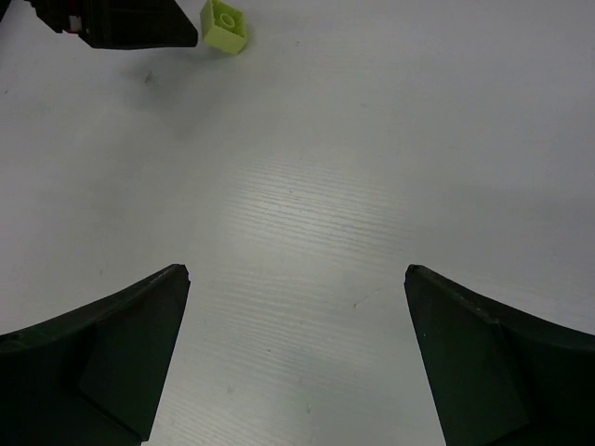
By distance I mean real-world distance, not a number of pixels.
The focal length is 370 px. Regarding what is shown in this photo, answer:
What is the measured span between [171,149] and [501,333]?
0.928 ft

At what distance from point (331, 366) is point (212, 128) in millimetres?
201

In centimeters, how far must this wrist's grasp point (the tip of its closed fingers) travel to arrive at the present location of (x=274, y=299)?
10.1

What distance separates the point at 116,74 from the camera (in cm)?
35.0

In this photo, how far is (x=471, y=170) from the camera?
229mm

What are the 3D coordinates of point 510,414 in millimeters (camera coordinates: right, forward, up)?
(45, 75, -40)

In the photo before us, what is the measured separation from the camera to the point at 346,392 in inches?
8.49

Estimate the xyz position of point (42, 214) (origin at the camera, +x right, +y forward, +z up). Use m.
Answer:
(-0.229, 0.329, 0.007)

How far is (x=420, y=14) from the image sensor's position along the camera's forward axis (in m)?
0.27

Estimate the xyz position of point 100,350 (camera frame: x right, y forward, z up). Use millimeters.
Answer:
(-46, 86, -31)

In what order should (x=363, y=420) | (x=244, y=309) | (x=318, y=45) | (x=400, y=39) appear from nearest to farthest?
1. (x=363, y=420)
2. (x=244, y=309)
3. (x=400, y=39)
4. (x=318, y=45)

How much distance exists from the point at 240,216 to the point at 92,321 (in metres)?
0.18

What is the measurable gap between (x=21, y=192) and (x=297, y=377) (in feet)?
1.02

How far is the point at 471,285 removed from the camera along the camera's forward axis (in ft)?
0.69

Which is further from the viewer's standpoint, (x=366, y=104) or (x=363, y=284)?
(x=366, y=104)

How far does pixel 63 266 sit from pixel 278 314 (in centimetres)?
19.6

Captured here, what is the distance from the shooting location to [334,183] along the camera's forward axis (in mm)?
254

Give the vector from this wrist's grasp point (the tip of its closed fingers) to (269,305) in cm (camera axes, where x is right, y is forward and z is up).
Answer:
(-1.7, 9.5, -3.5)

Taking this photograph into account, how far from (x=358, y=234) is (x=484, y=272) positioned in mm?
77

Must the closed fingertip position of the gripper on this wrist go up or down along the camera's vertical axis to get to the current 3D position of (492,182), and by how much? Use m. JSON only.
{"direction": "up", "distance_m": 0.045}

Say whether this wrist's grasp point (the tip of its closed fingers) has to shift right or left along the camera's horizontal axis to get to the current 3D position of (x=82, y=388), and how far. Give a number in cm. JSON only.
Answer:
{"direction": "left", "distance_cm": 4.6}

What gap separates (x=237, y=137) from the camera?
11.34 inches

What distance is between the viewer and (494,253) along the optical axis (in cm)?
21.2

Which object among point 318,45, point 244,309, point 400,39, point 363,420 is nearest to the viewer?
point 363,420

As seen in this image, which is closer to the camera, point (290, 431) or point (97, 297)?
point (290, 431)

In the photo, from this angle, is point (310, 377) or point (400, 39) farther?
point (400, 39)

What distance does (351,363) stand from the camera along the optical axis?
219 mm
